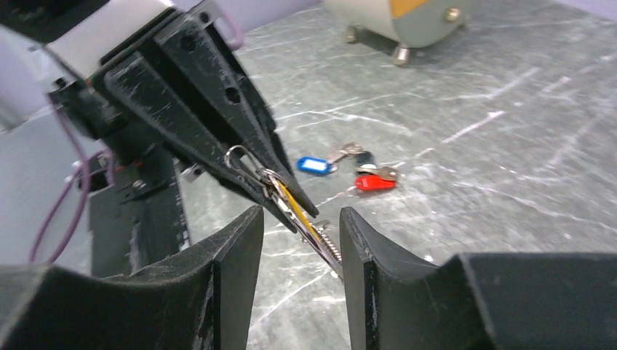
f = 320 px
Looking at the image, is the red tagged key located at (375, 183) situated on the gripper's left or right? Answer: Right, that's it.
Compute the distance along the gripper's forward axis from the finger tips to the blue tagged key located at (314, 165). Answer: I'd say 18.8 cm.
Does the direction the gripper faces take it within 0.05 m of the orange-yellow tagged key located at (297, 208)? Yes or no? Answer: yes
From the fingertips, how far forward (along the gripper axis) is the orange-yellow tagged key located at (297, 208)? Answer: The orange-yellow tagged key located at (297, 208): 1.6 cm.
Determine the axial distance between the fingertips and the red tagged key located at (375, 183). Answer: The red tagged key located at (375, 183): 14.8 cm.
